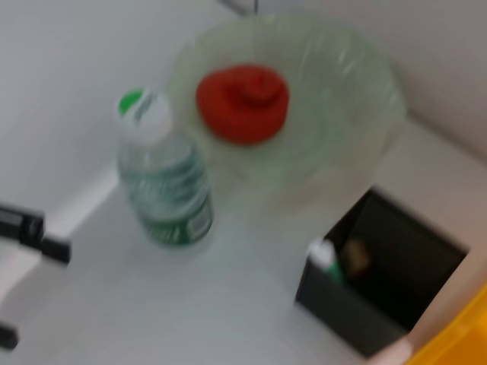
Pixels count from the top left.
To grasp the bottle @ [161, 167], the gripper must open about five centimetres.
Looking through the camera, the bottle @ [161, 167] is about twenty-nine centimetres away.
